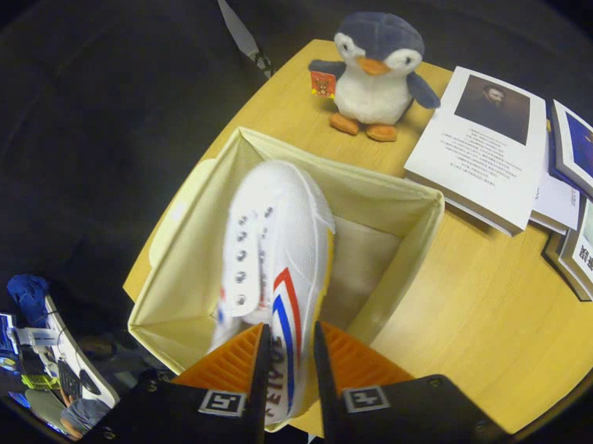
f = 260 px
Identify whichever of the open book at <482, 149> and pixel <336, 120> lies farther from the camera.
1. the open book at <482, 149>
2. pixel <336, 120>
2. pixel <336, 120>
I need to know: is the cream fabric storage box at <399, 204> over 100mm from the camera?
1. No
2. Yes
2. Yes
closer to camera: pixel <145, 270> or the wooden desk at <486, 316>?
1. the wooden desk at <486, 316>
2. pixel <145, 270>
1. the wooden desk at <486, 316>
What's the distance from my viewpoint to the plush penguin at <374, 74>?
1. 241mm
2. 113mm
1. 241mm
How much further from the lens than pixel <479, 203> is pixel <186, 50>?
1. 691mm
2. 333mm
2. 333mm
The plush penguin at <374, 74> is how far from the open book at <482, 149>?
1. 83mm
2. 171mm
2. 171mm
